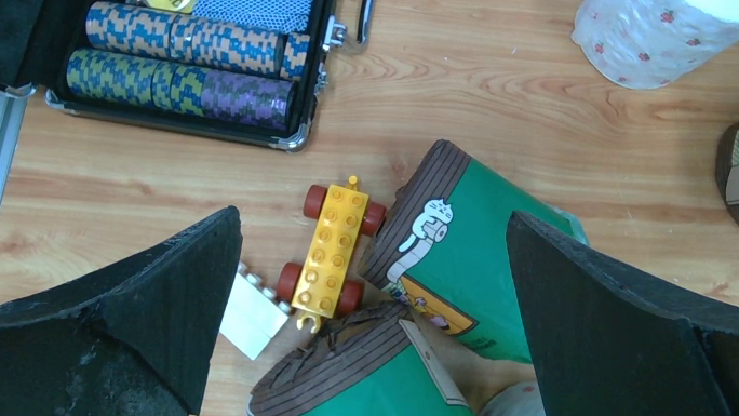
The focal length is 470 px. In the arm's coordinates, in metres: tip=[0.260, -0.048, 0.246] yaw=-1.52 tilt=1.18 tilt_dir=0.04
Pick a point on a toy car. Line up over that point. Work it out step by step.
Toy car: at (317, 290)
Where the gripper would land: (367, 262)
Offset right in the picture ≈ -0.036 m
Offset up in the picture ≈ -0.015 m
Picture right, in the arm's axes = (cos(yaw), sin(yaw)) = (cos(-1.52), sin(-1.52)) = (0.051, -0.999)
Picture up, in the arm's axes = (-sin(yaw), cos(yaw)) = (0.999, 0.051)
Move = offset right × picture right + offset up × picture up = -0.036 × (0.051, -0.999) + (-0.015) × (0.999, 0.051) = (-0.017, 0.035) m
Goal = tip + move = (0.260, -0.048) + (-0.017, 0.035) = (0.243, -0.013) m
Distance to move = √((-0.017)² + 0.035²) = 0.039 m
Already lined up (within 0.02 m)? 0.039 ≥ 0.02, so no
